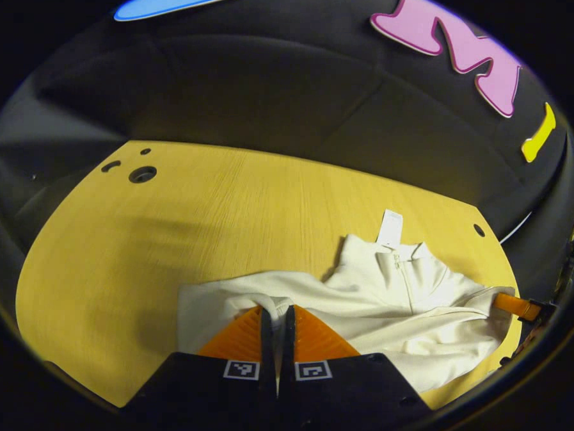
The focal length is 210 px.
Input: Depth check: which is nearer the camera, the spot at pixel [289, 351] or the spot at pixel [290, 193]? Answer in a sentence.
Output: It looks like the spot at pixel [289, 351] is nearer.
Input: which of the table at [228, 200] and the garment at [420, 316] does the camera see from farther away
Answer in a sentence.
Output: It would be the table.
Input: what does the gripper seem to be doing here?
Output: it looks like it's handling a piece of clothing, maybe to fold it or spread it out.
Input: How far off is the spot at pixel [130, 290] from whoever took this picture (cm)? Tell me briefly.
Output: Close to 16.4 cm.
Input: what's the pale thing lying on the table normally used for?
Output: wearing as clothing
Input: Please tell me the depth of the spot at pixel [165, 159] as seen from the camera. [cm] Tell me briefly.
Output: 33.7 cm.
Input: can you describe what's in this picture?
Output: a fisheye view of a gripper with orange fingers holding a cream-colored garment on a light wood table, with a dark backdrop and colorful letters behind it.
